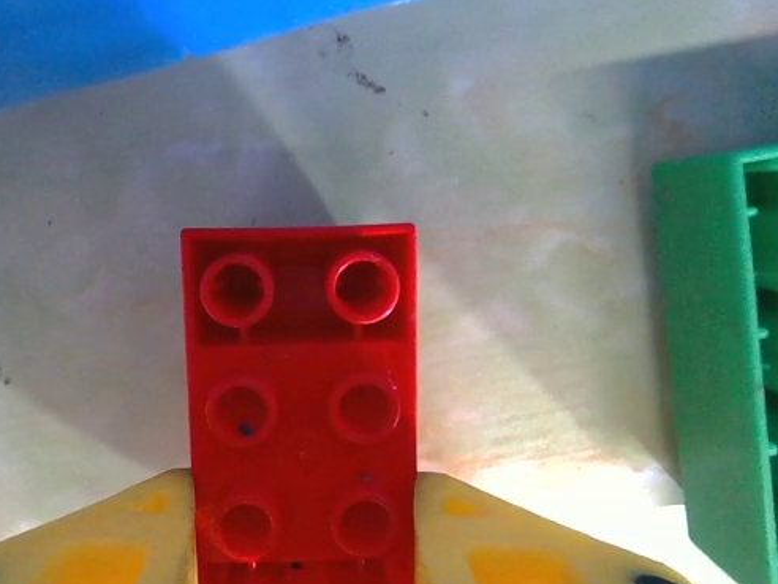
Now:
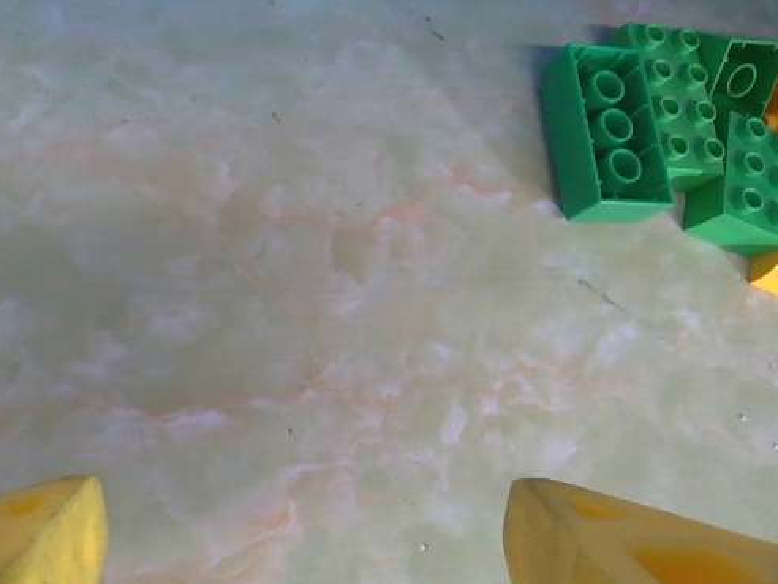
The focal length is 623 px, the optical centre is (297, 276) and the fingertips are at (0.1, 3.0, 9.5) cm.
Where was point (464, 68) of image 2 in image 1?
[436, 161]
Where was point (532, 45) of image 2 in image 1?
[623, 63]
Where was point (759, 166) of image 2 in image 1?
out of view
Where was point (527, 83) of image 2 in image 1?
[614, 164]
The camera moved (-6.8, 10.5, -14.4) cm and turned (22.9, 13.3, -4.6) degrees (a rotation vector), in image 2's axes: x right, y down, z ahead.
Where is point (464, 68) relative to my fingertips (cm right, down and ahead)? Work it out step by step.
Match in image 1: (436, 161)
Lens distortion: small
Corrected for the turn = (436, 161) rotated by (-22.9, -13.3, 4.6) degrees = (287, 420)
Parallax in y = 420 - 68 = 352 px
Pixels from centre = 420 - 276 = 144 px
Depth = (focal length * move down - pixels from centre * move ahead) / parallax = (623 * 10.5 - 144 * (-14.4)) / 352 = (6541.5 - (-2073.6)) / 352 = 8615.1 / 352 = 24.5 cm
Right of the camera = (x - centre x) * depth / focal length = (464 - 297) * 24.5 / 623 = 6.6 cm
Down from the camera = (y - centre y) * depth / focal length = (68 - 276) * 24.5 / 623 = -8.2 cm
From the fingertips = (right, down, depth) - fingertips = (6.6, -8.2, 24.5) - (0.1, 3.0, 9.5) = (6.5, -11.2, 15.0) cm
Would the fingertips close on that exact spot? no
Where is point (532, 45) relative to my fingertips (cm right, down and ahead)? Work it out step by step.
Match in image 1: (623, 63)
Lens distortion: small
Corrected for the turn = (623, 63) rotated by (-22.9, -13.3, 4.6) degrees = (450, 345)
Parallax in y = 345 - 45 = 300 px
Pixels from centre = 345 - 276 = 69 px
Depth = (focal length * move down - pixels from centre * move ahead) / parallax = (623 * 10.5 - 69 * (-14.4)) / 300 = (6541.5 - (-993.6)) / 300 = 7535.1 / 300 = 25.1 cm
Right of the camera = (x - centre x) * depth / focal length = (532 - 297) * 25.1 / 623 = 9.5 cm
Down from the camera = (y - centre y) * depth / focal length = (45 - 276) * 25.1 / 623 = -9.3 cm
From the fingertips = (right, down, depth) - fingertips = (9.5, -9.3, 25.1) - (0.1, 3.0, 9.5) = (9.4, -12.3, 15.6) cm
Would the fingertips close on that exact spot? no
